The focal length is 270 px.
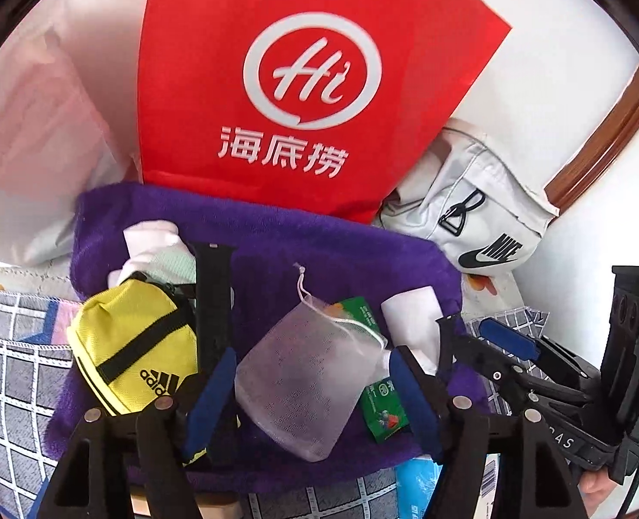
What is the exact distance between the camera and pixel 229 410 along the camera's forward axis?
0.416 ft

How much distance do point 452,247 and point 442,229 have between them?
3.5cm

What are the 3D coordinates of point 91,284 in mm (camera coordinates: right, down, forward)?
(-149, 13, 126)

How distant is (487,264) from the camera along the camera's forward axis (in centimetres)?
33.5

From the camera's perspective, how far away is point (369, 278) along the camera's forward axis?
263 mm

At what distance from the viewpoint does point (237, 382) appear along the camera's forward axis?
160 millimetres

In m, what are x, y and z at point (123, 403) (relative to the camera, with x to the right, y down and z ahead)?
(-0.100, 0.071, 0.093)

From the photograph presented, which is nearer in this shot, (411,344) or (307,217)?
(411,344)

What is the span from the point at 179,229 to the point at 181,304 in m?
0.09

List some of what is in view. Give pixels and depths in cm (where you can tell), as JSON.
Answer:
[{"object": "purple towel", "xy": [317, 248], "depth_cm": 25.1}, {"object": "white plastic bag", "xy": [27, 153]}, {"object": "green sachet", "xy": [382, 408], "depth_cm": 19.1}, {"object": "white Nike bag", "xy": [477, 222], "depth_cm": 27.7}, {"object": "grey checked cloth", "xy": [10, 370]}, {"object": "red paper bag", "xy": [300, 93], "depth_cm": 14.7}]

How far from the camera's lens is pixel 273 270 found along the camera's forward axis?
0.23 metres

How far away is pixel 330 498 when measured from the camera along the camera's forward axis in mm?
139

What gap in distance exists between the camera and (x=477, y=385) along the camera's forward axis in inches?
8.24

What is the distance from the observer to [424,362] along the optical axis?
0.20 metres

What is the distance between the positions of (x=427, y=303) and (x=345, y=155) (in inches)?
5.89

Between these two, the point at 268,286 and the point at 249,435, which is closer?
the point at 249,435

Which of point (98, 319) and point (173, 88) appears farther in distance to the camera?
point (173, 88)

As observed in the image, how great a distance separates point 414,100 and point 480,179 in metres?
0.14
